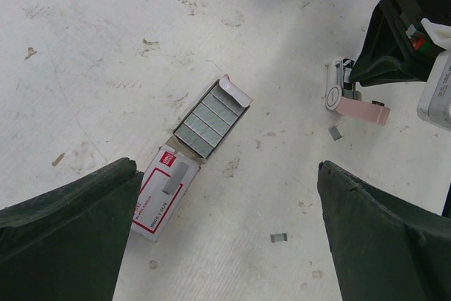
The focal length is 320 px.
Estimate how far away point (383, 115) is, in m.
0.268
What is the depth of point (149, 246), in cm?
25.2
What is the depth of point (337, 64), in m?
0.342
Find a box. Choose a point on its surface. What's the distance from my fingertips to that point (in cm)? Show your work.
Where the fingertips would meet: at (226, 165), depth ≈ 14.9 cm
Box: at (172, 170), depth ≈ 25.1 cm
Forward = object depth - fingertip depth = 25.1 - 14.9 = 10.2 cm
Right of the fingertips ≈ -4.5 cm
Down from the fingertips ≈ 1.5 cm
Straight-line distance = √(forward² + right² + down²) = √(10.2² + (-4.5)² + 1.5²) = 11.2 cm
